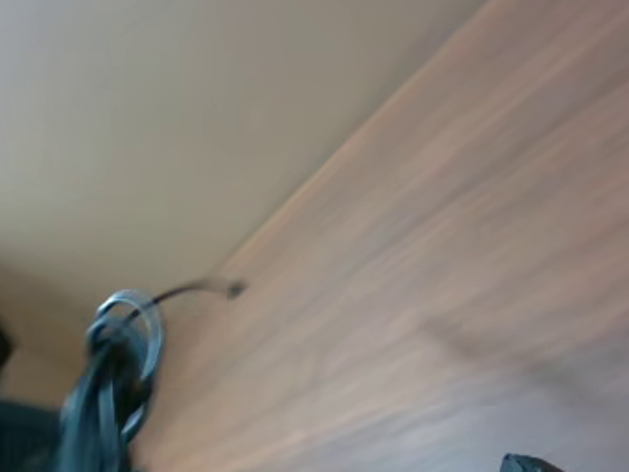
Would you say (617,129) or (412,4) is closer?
(617,129)

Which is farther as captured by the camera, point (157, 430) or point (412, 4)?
point (157, 430)

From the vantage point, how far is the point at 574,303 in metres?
0.310

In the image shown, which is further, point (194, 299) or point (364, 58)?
point (194, 299)

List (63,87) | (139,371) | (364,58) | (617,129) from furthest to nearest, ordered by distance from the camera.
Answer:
(63,87)
(364,58)
(617,129)
(139,371)

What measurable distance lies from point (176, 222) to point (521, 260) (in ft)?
2.003

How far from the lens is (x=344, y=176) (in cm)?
66.7

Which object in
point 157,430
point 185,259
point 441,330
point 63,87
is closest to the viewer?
point 441,330

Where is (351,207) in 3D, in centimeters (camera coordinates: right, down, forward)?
(3.3, -2.7, 60.2)

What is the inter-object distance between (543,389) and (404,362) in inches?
4.44

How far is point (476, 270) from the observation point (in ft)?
1.267

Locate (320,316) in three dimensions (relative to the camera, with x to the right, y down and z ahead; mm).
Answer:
(3, 72, 538)

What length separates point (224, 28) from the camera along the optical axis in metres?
0.642

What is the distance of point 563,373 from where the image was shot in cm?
29.2

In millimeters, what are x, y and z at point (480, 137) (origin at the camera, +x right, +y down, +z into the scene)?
(118, -71, 464)

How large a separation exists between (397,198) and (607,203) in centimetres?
21.9

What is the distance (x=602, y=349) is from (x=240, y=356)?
0.433 metres

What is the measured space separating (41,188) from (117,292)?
0.247 meters

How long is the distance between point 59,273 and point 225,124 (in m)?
0.489

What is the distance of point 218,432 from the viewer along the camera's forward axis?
59.7cm

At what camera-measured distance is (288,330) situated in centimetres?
58.1

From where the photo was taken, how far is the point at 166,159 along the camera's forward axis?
786 mm

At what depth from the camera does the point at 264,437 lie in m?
0.507
